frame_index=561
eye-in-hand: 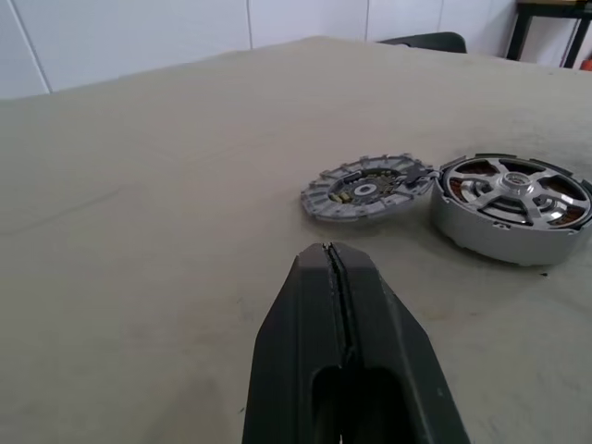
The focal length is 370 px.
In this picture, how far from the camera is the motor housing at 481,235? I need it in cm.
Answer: 19.3
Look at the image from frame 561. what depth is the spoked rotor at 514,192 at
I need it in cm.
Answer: 20.8
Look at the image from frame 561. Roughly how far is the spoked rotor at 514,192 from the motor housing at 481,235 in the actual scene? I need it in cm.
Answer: 4.0
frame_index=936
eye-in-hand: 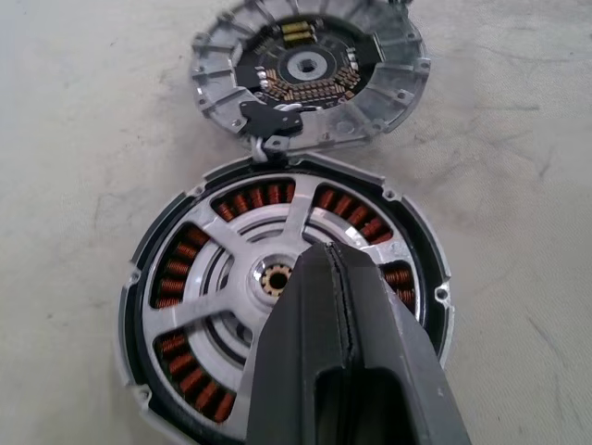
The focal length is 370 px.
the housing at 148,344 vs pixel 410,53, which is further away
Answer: pixel 410,53
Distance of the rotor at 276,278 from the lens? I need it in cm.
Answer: 10.9
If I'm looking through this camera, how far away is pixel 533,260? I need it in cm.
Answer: 12.3
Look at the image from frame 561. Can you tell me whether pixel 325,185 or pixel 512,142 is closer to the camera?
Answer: pixel 325,185
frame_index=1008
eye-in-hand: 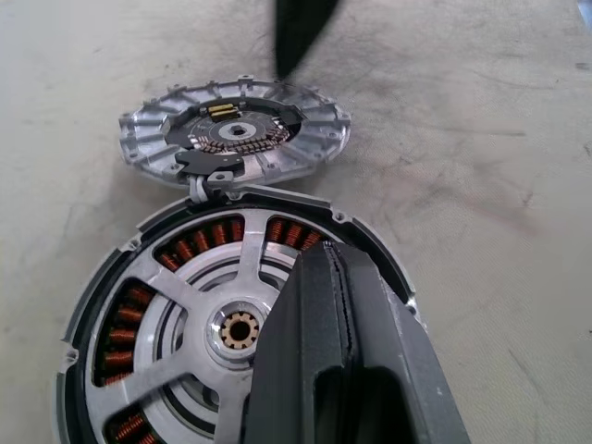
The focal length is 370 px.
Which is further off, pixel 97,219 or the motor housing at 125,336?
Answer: pixel 97,219
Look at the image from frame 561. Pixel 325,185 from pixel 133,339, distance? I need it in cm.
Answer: 15.6
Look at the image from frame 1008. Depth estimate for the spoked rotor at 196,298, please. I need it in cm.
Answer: 10.4
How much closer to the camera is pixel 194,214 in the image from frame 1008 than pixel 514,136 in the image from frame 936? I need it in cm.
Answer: 2.8
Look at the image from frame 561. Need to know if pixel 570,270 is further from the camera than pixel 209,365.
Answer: Yep
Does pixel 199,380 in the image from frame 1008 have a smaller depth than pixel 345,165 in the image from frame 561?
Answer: Yep
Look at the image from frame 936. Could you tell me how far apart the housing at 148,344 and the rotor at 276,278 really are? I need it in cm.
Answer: 4.1
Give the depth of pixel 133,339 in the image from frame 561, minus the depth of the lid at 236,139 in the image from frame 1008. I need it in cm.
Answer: 2.8
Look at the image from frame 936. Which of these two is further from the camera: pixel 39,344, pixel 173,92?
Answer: pixel 173,92
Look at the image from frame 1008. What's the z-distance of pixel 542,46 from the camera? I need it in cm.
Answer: 18.4
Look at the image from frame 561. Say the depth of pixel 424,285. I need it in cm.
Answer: 18.9
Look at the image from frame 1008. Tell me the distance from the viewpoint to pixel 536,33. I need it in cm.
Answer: 19.0
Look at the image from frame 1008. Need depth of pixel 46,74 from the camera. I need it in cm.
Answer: 19.5
